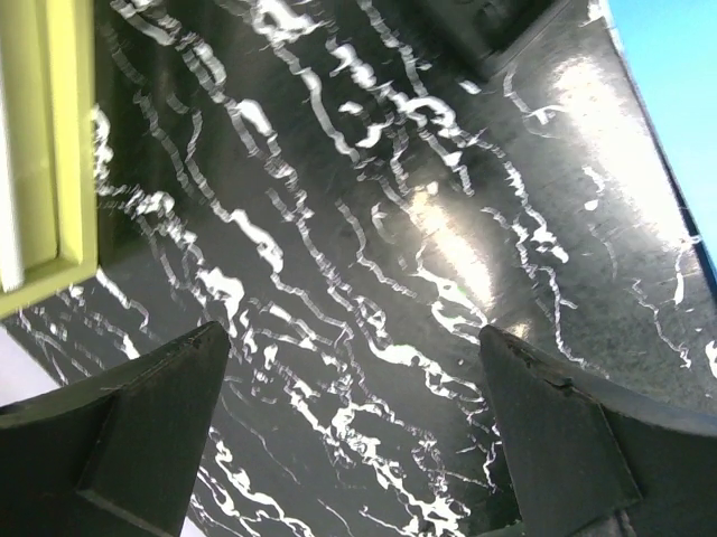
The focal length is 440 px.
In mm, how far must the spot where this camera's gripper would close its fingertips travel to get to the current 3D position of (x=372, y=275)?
150

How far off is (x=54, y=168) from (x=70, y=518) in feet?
1.034

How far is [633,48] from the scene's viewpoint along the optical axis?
211 mm

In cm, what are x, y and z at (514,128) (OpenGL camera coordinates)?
(8.6, 8.0, -24.1)

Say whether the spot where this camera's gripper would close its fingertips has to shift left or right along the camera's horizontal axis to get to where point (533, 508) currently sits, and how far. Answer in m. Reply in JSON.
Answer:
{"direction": "right", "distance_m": 0.043}

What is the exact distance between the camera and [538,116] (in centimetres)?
23.7

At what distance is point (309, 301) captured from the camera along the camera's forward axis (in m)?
0.318

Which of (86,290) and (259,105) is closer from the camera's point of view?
(259,105)

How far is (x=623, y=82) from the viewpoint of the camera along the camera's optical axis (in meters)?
0.221

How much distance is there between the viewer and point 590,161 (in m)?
0.238

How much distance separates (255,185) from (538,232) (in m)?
0.183

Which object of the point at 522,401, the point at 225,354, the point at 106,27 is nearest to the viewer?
the point at 522,401

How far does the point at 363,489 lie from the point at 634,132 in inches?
13.08

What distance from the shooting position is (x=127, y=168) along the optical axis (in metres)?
0.315

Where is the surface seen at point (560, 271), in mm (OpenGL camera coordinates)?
(122, 1, -264)

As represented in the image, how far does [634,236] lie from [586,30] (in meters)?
0.114

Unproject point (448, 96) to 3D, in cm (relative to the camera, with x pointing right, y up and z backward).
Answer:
(5.0, 9.9, -24.4)

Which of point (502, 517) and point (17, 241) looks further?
point (502, 517)

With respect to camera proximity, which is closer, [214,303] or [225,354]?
[225,354]

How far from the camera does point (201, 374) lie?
122 mm

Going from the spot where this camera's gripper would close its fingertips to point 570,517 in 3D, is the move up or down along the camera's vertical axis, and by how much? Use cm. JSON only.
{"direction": "down", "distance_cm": 3.0}

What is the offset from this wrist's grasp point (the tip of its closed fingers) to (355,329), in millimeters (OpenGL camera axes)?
(-1, -22, -168)

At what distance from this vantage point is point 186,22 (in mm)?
266

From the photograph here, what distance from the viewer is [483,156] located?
25.1 centimetres

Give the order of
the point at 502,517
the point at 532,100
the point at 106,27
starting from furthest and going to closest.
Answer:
the point at 502,517 > the point at 106,27 > the point at 532,100

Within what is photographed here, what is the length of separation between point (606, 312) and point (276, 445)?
11.18 inches

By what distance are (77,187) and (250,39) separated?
169 mm
